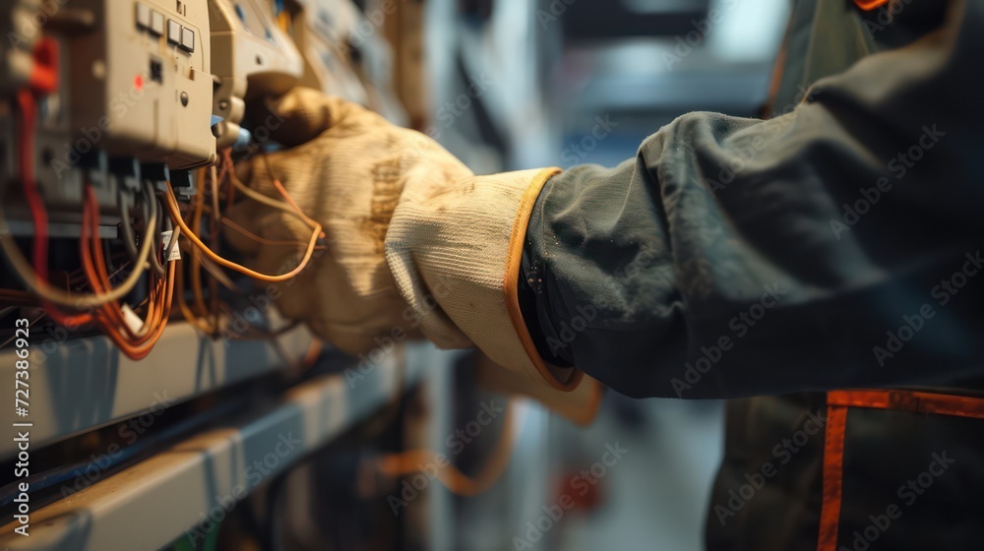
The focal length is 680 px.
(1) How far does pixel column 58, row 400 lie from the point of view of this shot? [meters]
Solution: 0.304
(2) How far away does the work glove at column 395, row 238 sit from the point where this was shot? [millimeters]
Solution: 362
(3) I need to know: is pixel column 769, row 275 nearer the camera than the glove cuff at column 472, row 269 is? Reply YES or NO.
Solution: YES.
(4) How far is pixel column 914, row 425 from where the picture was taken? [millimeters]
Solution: 388
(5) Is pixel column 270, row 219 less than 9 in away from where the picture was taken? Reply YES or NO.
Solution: NO.
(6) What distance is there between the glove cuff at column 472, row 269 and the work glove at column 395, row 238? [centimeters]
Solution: 4.8
